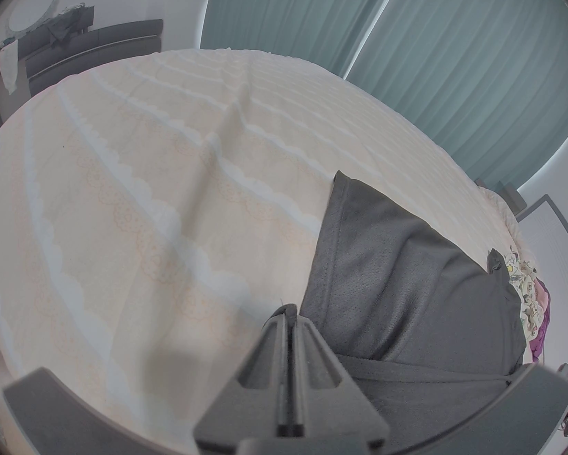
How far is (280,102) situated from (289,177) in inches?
7.77

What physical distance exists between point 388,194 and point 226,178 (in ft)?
0.650

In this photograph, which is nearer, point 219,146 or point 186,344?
point 186,344

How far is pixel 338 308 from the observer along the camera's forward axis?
104mm

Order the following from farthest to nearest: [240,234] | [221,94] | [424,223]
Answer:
[221,94]
[424,223]
[240,234]

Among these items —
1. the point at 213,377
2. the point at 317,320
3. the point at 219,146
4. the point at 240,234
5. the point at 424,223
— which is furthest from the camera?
the point at 424,223

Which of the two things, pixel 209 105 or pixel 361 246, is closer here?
pixel 361 246

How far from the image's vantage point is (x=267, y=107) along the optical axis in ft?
0.790

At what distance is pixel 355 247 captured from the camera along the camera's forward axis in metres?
0.134

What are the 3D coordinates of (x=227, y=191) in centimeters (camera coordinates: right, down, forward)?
(-4.4, -2.8, 13.3)

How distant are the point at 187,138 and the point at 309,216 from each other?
139 millimetres

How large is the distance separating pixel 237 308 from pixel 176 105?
0.244m

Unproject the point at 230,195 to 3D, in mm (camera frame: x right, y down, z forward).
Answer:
(-40, -24, 132)

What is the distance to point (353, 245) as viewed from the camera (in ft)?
0.444

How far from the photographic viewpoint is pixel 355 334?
0.096 metres

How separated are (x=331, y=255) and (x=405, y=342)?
8.8 cm

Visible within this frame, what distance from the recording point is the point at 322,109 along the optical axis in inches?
12.48

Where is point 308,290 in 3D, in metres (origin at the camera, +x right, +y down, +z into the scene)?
(0.015, 0.040, 0.109)

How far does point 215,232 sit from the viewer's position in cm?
11.2

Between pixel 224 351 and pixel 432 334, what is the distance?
167 mm

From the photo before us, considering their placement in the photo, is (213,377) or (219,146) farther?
(219,146)

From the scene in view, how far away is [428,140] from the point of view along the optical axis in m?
0.722

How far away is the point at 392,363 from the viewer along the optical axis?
0.086 m
